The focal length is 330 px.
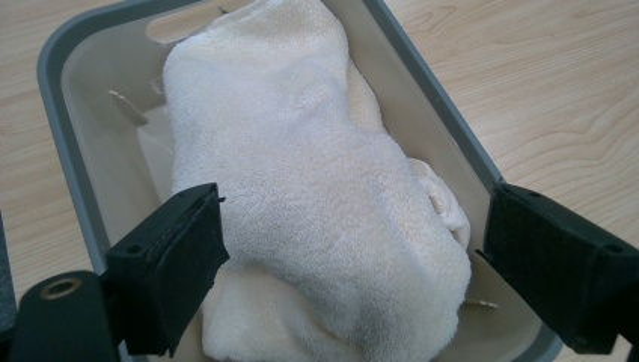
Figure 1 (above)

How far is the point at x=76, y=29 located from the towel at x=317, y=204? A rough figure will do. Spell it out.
Seventeen centimetres

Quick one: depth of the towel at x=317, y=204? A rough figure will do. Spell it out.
Thirteen centimetres

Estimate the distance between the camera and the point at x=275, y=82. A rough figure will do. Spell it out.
Nineteen centimetres

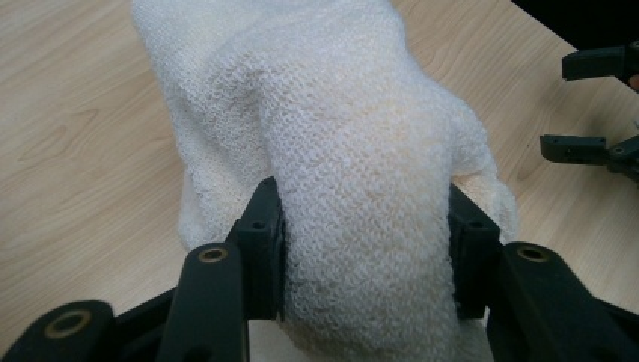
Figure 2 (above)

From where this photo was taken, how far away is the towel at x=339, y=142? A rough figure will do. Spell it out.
Eight centimetres

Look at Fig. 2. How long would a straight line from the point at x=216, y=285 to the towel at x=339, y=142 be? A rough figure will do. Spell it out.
Four centimetres

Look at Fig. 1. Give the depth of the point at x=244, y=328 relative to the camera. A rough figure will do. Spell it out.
Sixteen centimetres

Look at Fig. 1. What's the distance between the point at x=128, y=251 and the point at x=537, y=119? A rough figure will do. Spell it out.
Thirty-two centimetres

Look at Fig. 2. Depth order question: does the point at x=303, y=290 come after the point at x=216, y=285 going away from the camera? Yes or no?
Yes

